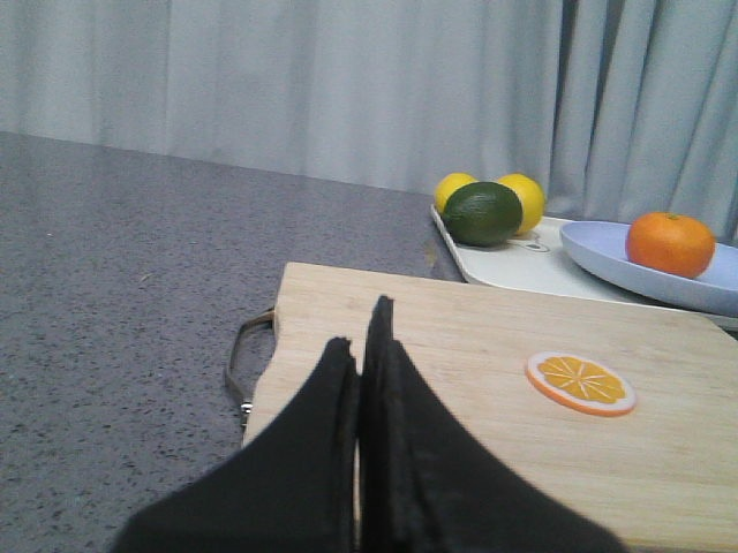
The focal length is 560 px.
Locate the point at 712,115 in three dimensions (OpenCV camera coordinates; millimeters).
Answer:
(462, -183, 770)

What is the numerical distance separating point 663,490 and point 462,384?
0.098 metres

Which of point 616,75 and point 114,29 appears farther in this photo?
point 616,75

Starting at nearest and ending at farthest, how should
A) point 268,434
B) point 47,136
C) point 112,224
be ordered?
point 268,434 < point 112,224 < point 47,136

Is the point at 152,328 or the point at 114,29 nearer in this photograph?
the point at 152,328

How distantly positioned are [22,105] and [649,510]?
798 mm

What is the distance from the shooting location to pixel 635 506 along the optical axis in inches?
8.97

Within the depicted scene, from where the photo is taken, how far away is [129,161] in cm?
70.1

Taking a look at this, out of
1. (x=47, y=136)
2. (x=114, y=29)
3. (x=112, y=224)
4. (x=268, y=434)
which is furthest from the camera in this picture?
(x=47, y=136)

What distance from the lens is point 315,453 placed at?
7.3cm

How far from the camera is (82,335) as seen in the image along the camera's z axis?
0.310 m

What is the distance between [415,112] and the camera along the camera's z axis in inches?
29.67

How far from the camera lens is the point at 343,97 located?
2.436ft

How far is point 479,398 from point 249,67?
1.887ft

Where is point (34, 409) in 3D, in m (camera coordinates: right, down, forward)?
(-0.146, 0.069, 0.247)

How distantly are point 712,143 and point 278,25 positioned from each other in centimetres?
60.6

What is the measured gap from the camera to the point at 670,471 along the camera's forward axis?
0.252 metres

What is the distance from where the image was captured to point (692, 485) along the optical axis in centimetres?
24.5

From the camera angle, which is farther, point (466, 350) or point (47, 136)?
point (47, 136)

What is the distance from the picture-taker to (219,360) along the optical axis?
1.005 ft

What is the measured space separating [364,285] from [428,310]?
0.051m

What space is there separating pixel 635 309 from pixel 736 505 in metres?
0.216

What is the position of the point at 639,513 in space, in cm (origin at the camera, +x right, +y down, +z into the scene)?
(10.6, 10.3, 22.5)
